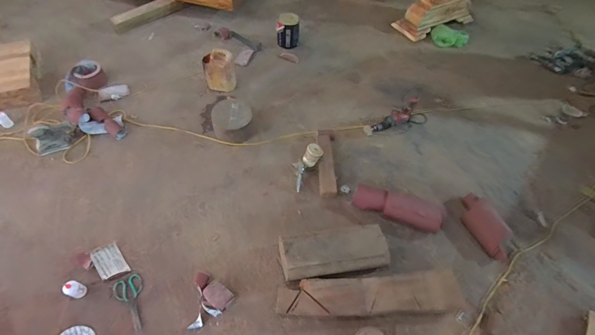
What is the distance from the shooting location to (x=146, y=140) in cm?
177.1

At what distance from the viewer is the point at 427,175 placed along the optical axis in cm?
169.7

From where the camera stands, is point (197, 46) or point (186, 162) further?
point (197, 46)

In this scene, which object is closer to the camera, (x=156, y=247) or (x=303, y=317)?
(x=303, y=317)

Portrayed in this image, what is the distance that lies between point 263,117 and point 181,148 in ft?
1.738

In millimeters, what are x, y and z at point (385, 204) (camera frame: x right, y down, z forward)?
(457, 194, 1556)

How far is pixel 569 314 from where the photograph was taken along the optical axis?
1373 millimetres

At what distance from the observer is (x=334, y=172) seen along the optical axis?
1.628 meters

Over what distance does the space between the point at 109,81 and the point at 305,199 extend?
154.2 cm

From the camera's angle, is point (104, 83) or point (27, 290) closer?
point (27, 290)

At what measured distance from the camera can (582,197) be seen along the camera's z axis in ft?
5.861

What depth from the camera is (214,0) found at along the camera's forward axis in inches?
94.63

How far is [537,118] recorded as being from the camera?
7.265ft

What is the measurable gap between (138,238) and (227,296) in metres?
0.515

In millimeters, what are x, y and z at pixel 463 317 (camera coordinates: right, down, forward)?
(723, 653, 1303)

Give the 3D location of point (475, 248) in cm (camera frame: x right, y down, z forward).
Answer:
(90.4, 40.9, 152.1)

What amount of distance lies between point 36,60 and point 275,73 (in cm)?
162.2

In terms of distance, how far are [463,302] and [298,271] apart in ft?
2.497

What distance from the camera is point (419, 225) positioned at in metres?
1.538

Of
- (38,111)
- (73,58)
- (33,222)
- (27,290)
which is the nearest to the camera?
(27,290)

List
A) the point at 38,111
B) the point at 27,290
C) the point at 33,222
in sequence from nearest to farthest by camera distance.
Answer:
1. the point at 27,290
2. the point at 33,222
3. the point at 38,111

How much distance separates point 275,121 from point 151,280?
3.537ft

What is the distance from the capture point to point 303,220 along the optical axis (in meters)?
1.550
